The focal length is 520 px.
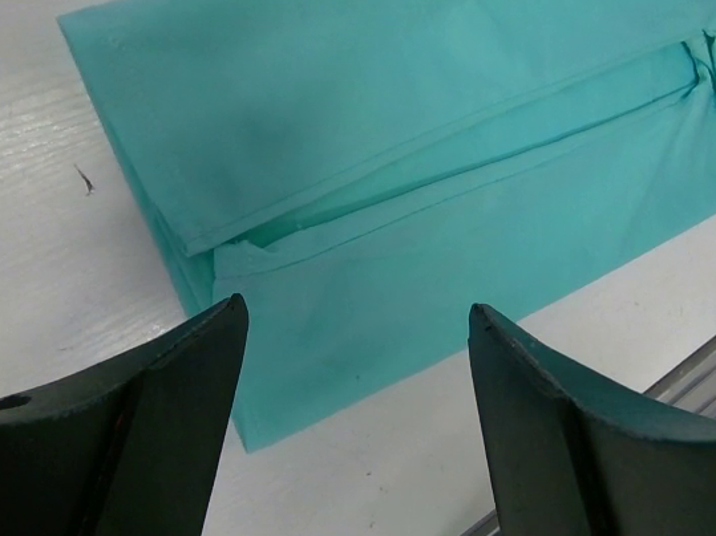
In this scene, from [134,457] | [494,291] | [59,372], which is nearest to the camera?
[134,457]

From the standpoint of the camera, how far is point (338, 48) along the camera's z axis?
0.839 feet

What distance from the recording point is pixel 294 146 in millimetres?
258

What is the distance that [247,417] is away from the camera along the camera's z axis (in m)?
0.28

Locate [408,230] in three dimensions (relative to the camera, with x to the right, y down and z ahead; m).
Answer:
(0.029, -0.022, 0.294)

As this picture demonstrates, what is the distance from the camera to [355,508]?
322 millimetres

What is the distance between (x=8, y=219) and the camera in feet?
0.73

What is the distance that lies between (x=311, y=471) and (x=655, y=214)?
291 mm

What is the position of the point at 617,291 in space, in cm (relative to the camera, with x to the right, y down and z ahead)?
(18.8, 1.7, 36.9)

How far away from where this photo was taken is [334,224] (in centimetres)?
27.4

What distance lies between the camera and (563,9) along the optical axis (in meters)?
0.30

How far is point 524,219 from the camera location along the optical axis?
32.3 cm

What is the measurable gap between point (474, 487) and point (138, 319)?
9.73 inches

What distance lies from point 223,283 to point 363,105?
0.376 feet

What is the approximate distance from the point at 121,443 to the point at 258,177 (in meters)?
0.19

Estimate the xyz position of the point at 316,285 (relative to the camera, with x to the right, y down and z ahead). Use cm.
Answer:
(-2.2, 0.9, 27.7)

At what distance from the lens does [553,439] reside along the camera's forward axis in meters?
0.08

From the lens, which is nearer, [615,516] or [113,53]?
[615,516]

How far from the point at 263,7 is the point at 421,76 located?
8.8 centimetres

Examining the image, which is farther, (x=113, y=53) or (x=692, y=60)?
(x=692, y=60)

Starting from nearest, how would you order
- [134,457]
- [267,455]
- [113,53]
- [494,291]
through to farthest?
[134,457], [113,53], [267,455], [494,291]

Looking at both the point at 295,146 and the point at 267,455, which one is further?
the point at 267,455

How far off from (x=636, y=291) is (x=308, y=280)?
25.5 centimetres
